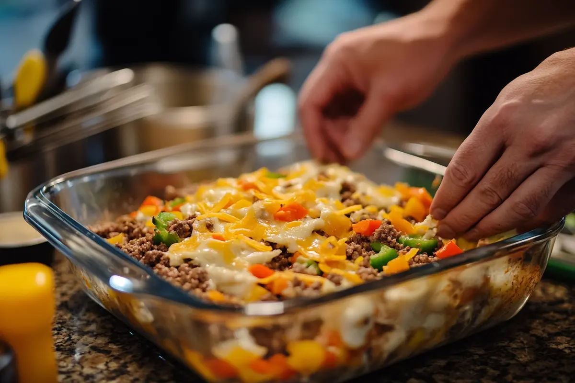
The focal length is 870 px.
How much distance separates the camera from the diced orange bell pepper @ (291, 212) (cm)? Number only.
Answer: 59.2
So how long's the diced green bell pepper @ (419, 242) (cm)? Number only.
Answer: 2.6
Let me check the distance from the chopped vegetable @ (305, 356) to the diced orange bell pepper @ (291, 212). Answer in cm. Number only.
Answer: 13.7
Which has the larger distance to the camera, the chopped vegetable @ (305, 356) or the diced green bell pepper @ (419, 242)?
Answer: diced green bell pepper
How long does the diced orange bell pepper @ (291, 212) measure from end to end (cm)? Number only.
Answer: 2.3
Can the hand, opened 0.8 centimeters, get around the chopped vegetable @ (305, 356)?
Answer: no
